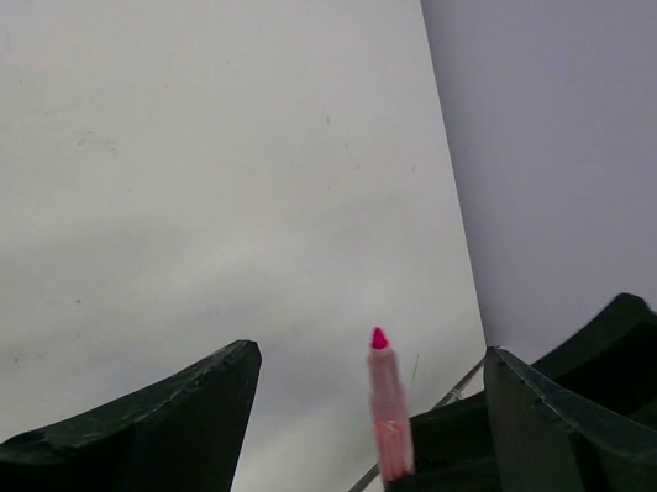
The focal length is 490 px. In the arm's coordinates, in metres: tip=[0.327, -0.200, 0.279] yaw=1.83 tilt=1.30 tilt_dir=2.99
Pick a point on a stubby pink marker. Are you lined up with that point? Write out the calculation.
Stubby pink marker: pixel (389, 395)
Spot straight below the gripper: (34, 373)
Error right in the image: about 0.028 m
Error up in the image: about -0.013 m
Image right, in the arm's axes = (cos(yaw), sin(yaw)) = (cos(1.83), sin(1.83)) = (-0.256, 0.967)
Image up, in the arm's axes = (-sin(yaw), cos(yaw)) = (-0.967, -0.256)
Move = error right * image right + error up * image up = 0.028 * (-0.256, 0.967) + (-0.013) * (-0.967, -0.256) = (0.005, 0.030) m
New position = tip + move = (0.327, -0.200) + (0.005, 0.030) = (0.332, -0.170) m
Distance to move = sqrt(0.005^2 + 0.030^2) = 0.030 m
Lined up (within 0.02 m)? 0.030 >= 0.02, so no
